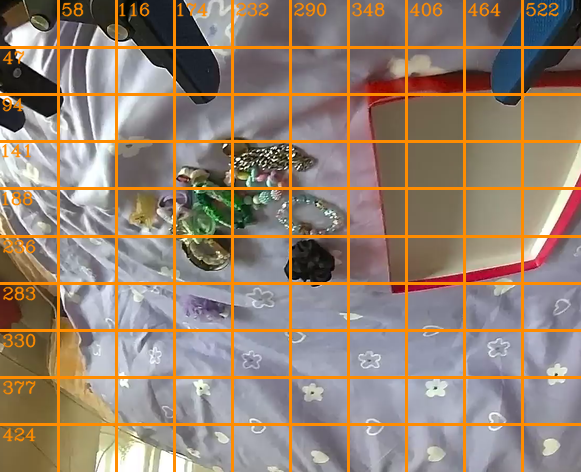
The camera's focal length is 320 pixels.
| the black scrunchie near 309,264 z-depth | 37.7 centimetres. |
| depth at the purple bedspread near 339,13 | 14.1 centimetres. |
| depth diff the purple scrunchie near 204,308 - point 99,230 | 10.5 centimetres. |
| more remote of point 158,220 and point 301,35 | Point 158,220. |
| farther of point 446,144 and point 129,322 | Point 129,322. |
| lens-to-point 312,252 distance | 35.0 centimetres. |
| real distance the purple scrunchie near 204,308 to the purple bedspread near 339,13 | 48.6 centimetres. |
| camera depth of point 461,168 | 25.2 centimetres. |
